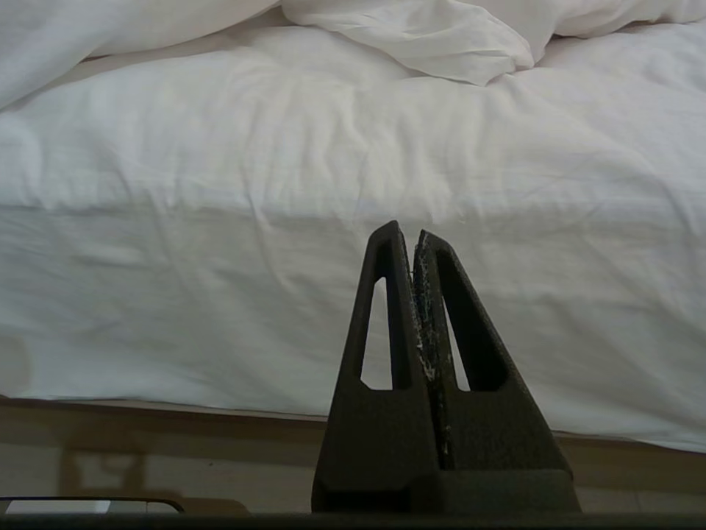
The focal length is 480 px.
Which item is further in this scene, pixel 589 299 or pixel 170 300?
pixel 170 300

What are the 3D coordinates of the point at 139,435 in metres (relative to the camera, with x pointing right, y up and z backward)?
(-0.332, -0.266, -0.756)

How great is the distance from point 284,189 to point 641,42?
35.9 cm

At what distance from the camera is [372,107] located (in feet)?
1.182

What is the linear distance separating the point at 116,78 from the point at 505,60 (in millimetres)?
306

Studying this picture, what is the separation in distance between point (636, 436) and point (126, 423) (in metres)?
0.715

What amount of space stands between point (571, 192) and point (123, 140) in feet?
1.041

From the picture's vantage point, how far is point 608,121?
1.049ft

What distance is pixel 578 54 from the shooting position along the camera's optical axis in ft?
1.354

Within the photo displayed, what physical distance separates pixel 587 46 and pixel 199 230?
37.8 centimetres

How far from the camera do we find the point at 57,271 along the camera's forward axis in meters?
0.392

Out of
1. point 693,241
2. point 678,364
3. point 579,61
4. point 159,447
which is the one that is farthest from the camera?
point 159,447

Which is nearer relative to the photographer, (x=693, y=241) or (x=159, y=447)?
(x=693, y=241)

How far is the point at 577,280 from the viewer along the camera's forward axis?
12.42 inches

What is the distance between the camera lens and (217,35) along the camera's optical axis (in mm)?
458

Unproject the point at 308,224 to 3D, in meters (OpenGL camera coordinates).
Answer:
(-0.030, 0.028, -0.329)

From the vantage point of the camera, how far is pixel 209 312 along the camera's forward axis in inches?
15.18

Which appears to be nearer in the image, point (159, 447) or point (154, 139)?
point (154, 139)

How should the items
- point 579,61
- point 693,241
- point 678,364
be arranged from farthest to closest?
point 579,61, point 678,364, point 693,241

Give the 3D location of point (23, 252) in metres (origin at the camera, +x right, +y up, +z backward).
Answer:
(-0.259, 0.010, -0.387)

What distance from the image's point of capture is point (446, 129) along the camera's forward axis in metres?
0.332

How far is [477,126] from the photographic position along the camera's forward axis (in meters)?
0.328

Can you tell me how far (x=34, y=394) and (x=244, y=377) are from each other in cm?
21.6
